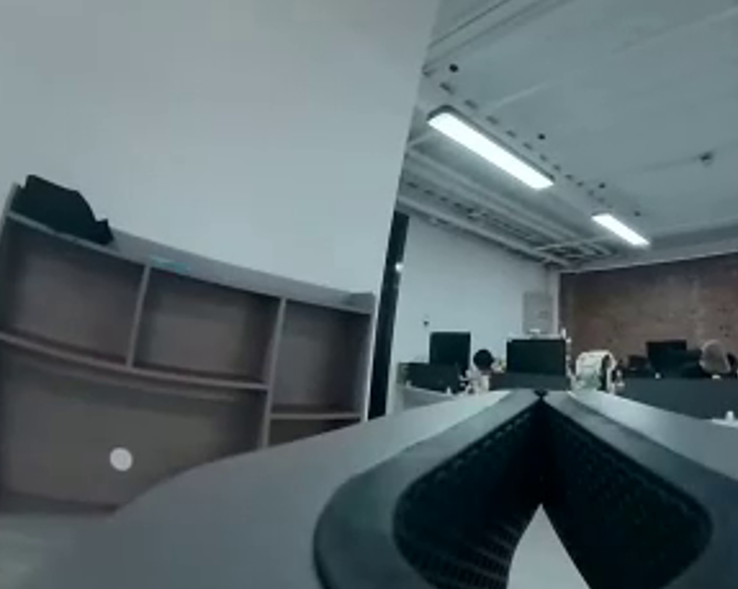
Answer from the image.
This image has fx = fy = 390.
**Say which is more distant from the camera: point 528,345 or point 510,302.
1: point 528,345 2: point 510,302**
2

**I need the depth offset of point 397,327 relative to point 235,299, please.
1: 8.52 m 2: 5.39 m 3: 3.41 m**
3

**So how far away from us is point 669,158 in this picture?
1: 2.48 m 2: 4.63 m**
1

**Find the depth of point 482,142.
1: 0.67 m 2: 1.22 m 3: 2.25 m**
3

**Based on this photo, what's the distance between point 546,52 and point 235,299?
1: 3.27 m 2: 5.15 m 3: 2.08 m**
3

